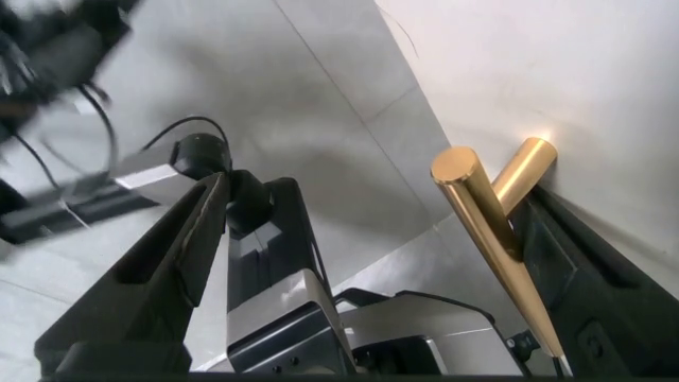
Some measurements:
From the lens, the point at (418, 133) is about 72.5 cm away.
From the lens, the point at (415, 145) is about 74.4 cm away.
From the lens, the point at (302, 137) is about 69.6 cm away.
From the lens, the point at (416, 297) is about 63.2 cm away.
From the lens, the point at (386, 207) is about 84.6 cm away.
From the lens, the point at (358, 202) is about 82.2 cm away.
